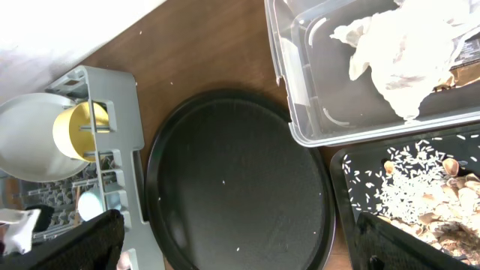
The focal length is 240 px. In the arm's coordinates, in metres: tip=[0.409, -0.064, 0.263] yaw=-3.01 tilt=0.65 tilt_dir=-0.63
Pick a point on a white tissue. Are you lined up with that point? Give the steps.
White tissue: at (407, 40)
Going straight down, the gripper lands at: (333, 161)
Error right in the picture ≈ 0.080 m
Error up in the picture ≈ 0.137 m
Picture right, in the arm's axes = (cos(yaw), sin(yaw)) = (cos(-3.01), sin(-3.01)) = (-0.991, -0.131)
Picture up, in the arm's axes = (-sin(yaw), cos(yaw)) = (0.131, -0.991)
Move = error right · picture right + error up · picture up = 0.080 · (-0.991, -0.131) + 0.137 · (0.131, -0.991) = (-0.061, -0.146) m
Goal = tip + move = (0.409, -0.064) + (-0.061, -0.146) = (0.348, -0.210) m
Length of the move = √((-0.061)² + (-0.146)²) = 0.158 m
Lined up (within 0.02 m)? 0.158 ≥ 0.02, so no
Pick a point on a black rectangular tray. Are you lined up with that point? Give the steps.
Black rectangular tray: at (367, 154)
Going straight down, the gripper lands at: (333, 161)
Error right in the picture ≈ 0.041 m
Error up in the picture ≈ 0.011 m
Picture right, in the arm's axes = (cos(yaw), sin(yaw)) = (cos(-3.01), sin(-3.01)) = (-0.991, -0.131)
Picture up, in the arm's axes = (-sin(yaw), cos(yaw)) = (0.131, -0.991)
Move = error right · picture right + error up · picture up = 0.041 · (-0.991, -0.131) + 0.011 · (0.131, -0.991) = (-0.039, -0.016) m
Goal = tip + move = (0.409, -0.064) + (-0.039, -0.016) = (0.370, -0.080) m
Length of the move = √((-0.039)² + (-0.016)²) = 0.042 m
Lined up (within 0.02 m)? 0.042 ≥ 0.02, so no
